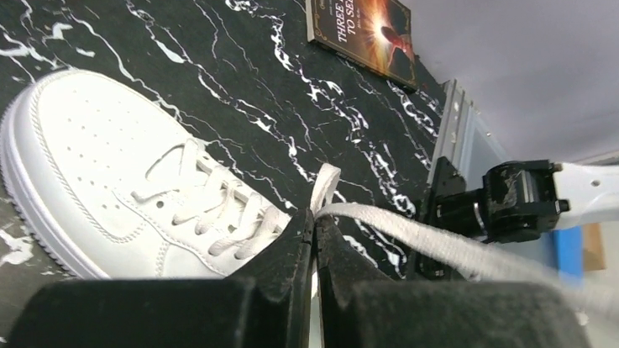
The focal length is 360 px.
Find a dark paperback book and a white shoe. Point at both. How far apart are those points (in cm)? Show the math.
Dark paperback book: pixel (359, 23), depth ~ 49.6 cm
White shoe: pixel (139, 211), depth ~ 19.6 cm
Offset across the image ~ 27.0 cm
Depth offset = 49.6 - 19.6 = 30.0 cm
Total distance = sqrt(offset across the image**2 + depth offset**2) = sqrt(27.0**2 + 30.0**2) = 40.4 cm
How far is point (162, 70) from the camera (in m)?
0.297
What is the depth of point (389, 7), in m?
0.554
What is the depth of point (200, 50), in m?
0.327
